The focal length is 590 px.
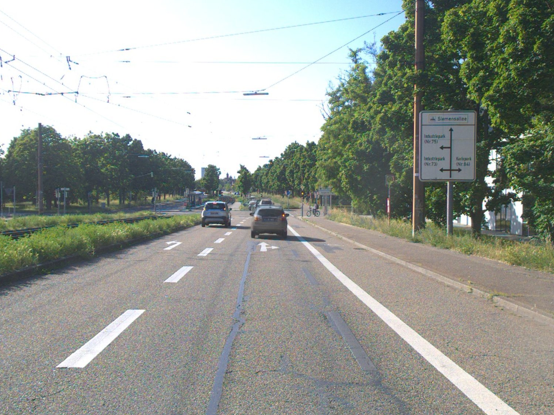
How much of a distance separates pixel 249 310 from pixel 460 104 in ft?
69.2

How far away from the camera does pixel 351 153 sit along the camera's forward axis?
38409 millimetres

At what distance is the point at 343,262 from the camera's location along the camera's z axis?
1570cm

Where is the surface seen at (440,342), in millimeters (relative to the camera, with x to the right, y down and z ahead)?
(1816, 1428, 6543)

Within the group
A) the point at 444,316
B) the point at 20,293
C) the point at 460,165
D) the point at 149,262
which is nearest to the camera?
the point at 444,316

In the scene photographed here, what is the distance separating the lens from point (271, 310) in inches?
331

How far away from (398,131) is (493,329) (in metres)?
22.5

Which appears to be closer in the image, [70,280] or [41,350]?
[41,350]

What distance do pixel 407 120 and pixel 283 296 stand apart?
18.9m

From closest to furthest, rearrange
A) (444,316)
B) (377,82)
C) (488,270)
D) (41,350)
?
1. (41,350)
2. (444,316)
3. (488,270)
4. (377,82)

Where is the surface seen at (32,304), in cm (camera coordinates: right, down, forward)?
(-352, 134, 864)

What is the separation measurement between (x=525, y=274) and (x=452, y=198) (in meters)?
14.5

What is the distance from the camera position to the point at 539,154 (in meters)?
18.9

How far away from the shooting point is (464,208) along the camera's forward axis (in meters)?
26.0

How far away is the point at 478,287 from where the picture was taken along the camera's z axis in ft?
35.5

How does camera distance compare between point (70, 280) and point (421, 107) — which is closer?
point (70, 280)

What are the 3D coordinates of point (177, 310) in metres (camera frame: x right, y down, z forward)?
(-1.38, 1.37, 8.29)

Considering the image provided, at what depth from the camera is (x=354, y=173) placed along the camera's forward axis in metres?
39.6

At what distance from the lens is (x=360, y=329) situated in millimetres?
7266

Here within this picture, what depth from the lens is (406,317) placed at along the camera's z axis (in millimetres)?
8045

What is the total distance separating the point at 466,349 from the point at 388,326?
1.20 metres

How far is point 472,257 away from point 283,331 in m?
11.3

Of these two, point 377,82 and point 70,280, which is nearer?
point 70,280
